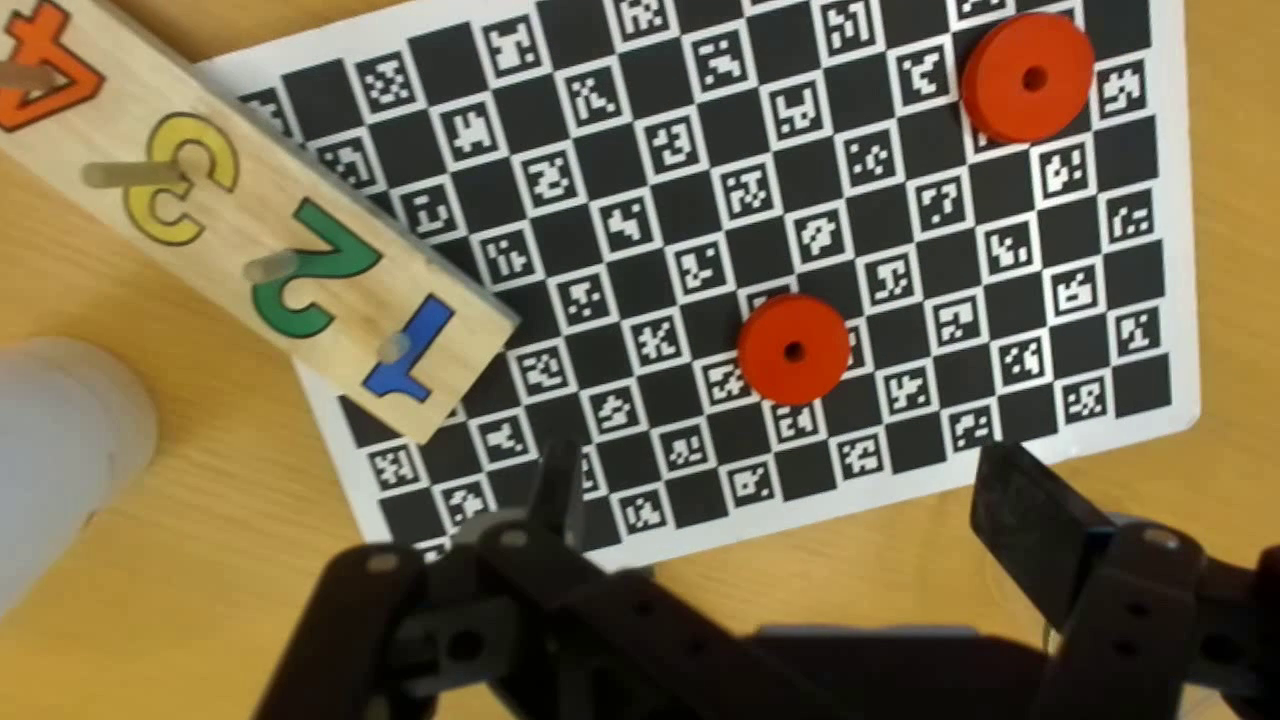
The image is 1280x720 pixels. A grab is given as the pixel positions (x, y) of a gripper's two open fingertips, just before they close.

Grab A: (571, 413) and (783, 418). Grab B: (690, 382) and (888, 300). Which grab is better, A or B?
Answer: B

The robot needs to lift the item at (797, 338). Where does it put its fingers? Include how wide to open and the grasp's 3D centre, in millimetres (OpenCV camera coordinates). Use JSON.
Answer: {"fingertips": [[726, 402], [856, 285]], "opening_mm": 58, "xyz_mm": [50, -6, 246]}

